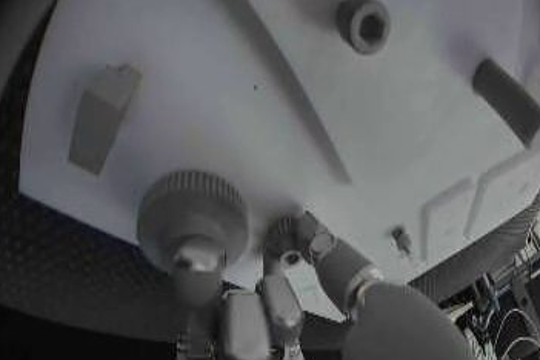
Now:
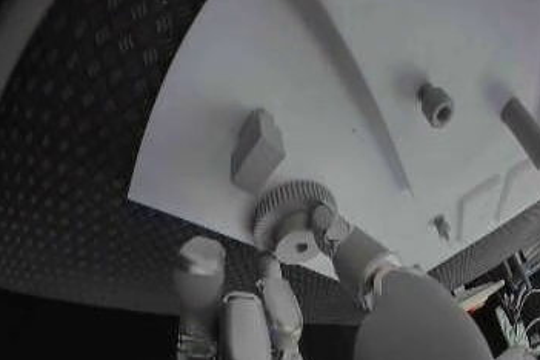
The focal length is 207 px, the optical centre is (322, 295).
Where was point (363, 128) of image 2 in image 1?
[269, 85]
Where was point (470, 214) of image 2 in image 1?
[435, 227]
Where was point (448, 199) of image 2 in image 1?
[408, 206]
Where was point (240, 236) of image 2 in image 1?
[137, 241]
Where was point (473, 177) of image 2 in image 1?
[438, 177]
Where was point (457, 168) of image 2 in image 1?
[415, 154]
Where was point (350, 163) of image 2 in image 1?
[257, 140]
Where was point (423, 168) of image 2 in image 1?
[364, 147]
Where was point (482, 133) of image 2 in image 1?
[447, 103]
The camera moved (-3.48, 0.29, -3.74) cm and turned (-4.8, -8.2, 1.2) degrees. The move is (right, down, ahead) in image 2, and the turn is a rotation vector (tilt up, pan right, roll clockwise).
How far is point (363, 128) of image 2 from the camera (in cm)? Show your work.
Same point in image 1: (269, 85)
Lens distortion: too large to triangulate
Depth by eye ~ 9.6 cm
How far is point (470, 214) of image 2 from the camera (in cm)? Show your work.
Same point in image 1: (435, 227)
Lens distortion: too large to triangulate
Depth by eye ~ 19.4 cm
